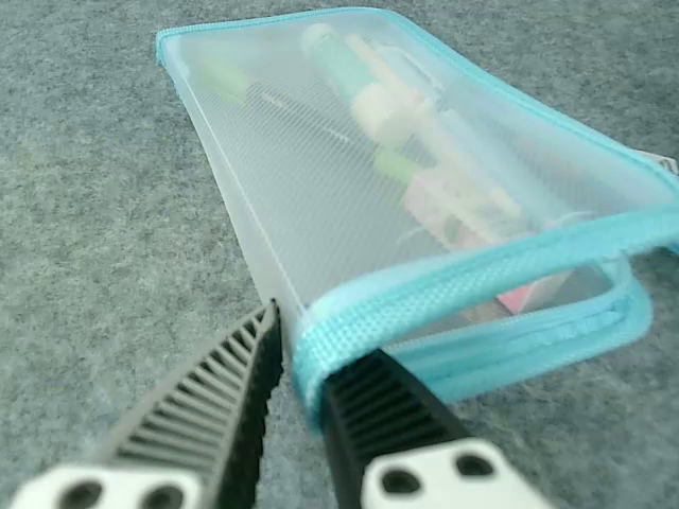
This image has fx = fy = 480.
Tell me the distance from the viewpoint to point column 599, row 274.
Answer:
about 17.2 cm
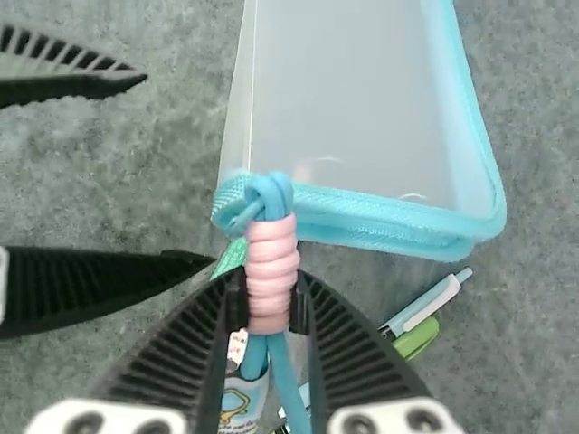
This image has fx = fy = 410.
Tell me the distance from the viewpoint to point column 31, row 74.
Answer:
about 12.3 cm
